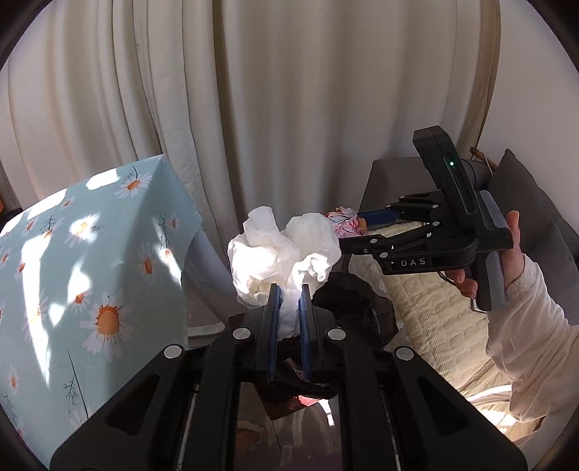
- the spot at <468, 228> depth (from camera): 13.4 cm
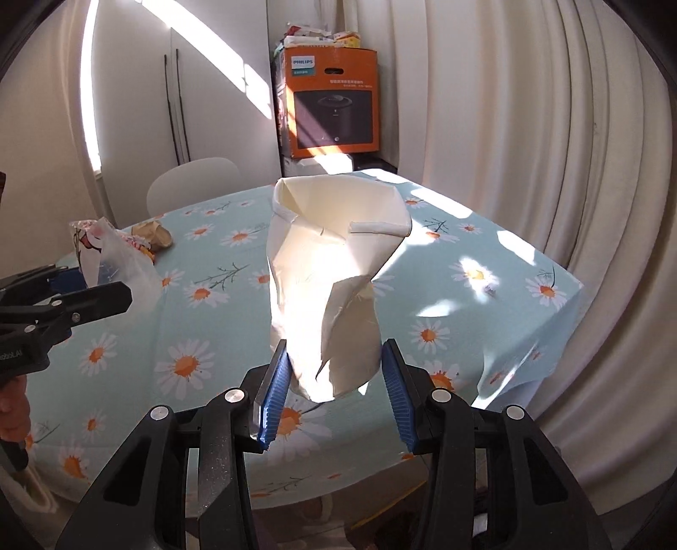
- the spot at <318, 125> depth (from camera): 98.3 cm
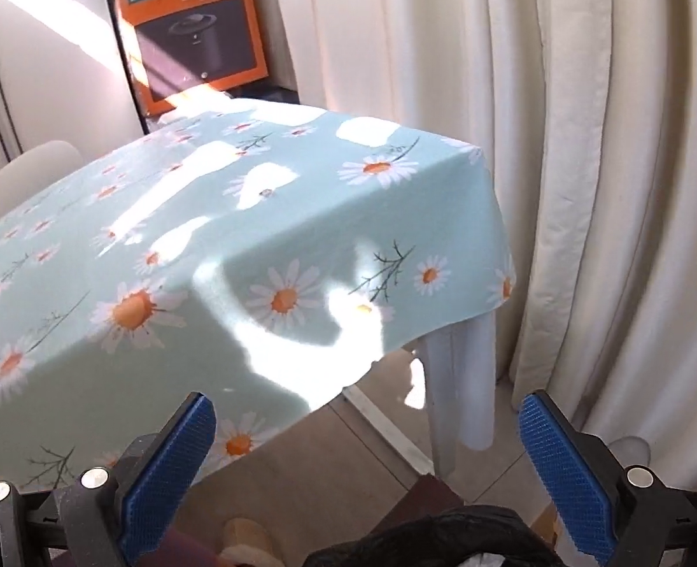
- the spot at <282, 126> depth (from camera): 45.1 cm
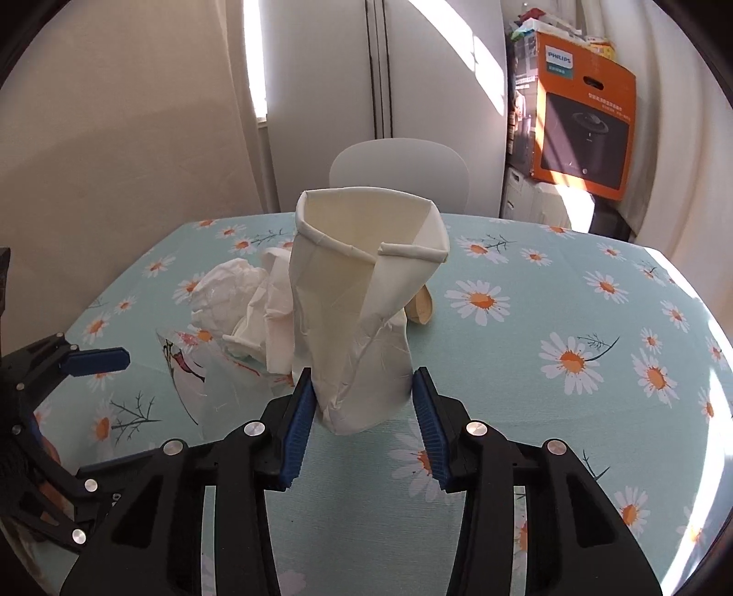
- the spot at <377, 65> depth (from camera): 76.6 cm
